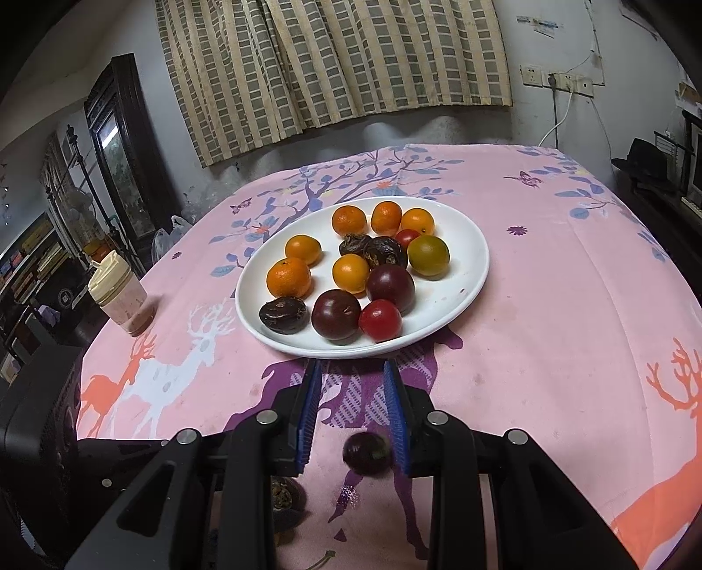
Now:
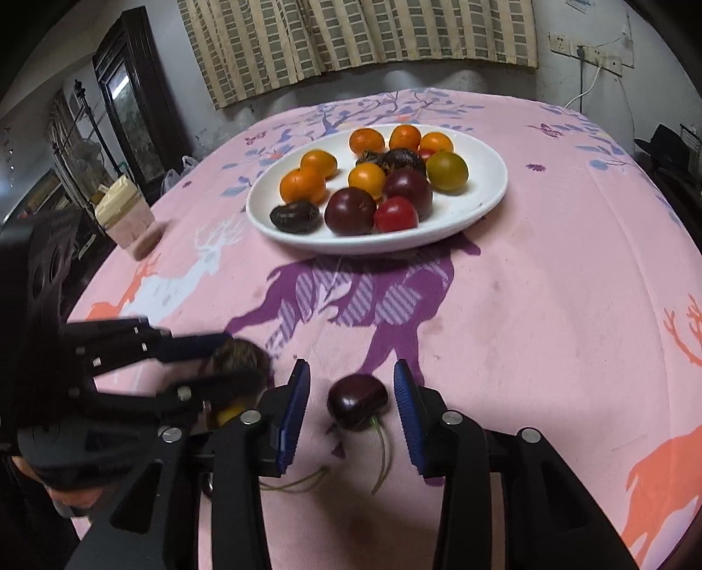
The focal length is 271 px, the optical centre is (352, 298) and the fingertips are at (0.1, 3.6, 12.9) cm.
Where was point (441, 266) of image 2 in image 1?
[425, 363]
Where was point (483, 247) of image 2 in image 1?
[466, 338]
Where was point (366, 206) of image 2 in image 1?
[350, 310]
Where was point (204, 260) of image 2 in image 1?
[200, 348]
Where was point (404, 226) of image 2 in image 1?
[388, 330]
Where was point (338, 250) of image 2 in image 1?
[326, 356]
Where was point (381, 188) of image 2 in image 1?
[365, 281]
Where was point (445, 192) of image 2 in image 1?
[427, 278]
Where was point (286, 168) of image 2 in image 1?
[271, 255]
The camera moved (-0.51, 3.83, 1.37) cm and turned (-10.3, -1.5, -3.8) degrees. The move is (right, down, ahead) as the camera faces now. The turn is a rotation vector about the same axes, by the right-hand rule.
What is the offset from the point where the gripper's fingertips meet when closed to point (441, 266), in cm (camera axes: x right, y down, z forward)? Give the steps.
In image 1: (425, 363)
Lens distortion: too large to triangulate
Depth: about 17.8 cm
Right of the camera: about 6.1 cm
Down from the camera: about -2.2 cm
From the fingertips = (right, down, depth) - fingertips = (6.1, -2.2, 17.8) - (0.1, 3.6, 12.9) = (6.0, -5.8, 4.9) cm
If I closed now, would that point be between the fingertips? no
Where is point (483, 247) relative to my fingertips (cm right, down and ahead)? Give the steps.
In image 1: (466, 338)
Lens distortion: too large to triangulate
Depth: about 17.9 cm
Right of the camera: about 9.6 cm
Down from the camera: about -3.7 cm
From the fingertips = (right, down, depth) - fingertips = (9.6, -3.7, 17.9) - (0.1, 3.6, 12.9) = (9.5, -7.3, 5.0) cm
If I closed now, would that point be between the fingertips? no
